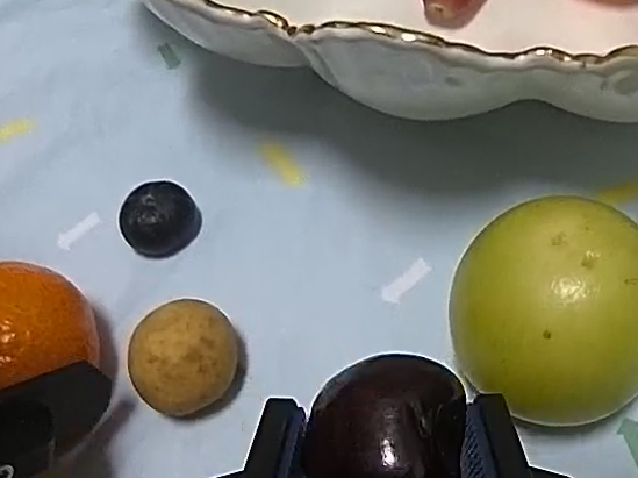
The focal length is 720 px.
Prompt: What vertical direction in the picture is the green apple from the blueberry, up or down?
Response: down

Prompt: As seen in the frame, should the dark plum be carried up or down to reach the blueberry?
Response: up

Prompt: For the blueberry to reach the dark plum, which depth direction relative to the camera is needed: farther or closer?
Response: closer

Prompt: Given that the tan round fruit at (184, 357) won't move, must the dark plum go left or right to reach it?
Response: left

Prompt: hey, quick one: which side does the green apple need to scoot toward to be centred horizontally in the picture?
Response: left

